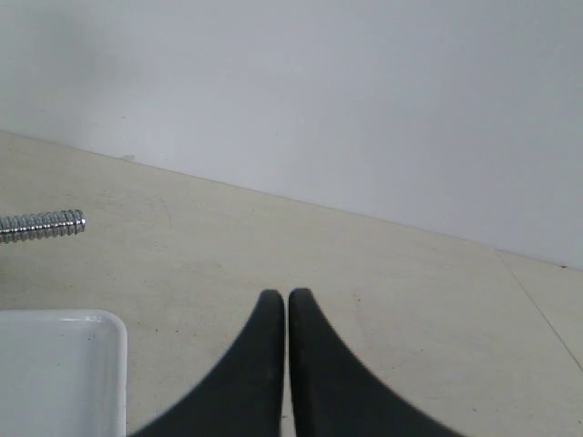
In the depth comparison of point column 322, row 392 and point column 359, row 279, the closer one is point column 322, row 392.
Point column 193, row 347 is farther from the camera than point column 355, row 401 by 31.6 cm.
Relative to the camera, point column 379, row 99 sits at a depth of 62.5 cm.
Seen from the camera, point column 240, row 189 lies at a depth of 69.6 cm.
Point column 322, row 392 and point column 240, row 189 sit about 63.1 cm from each other.
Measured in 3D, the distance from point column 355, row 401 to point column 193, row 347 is 34.3 cm.
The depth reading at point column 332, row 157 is 66.9 cm.
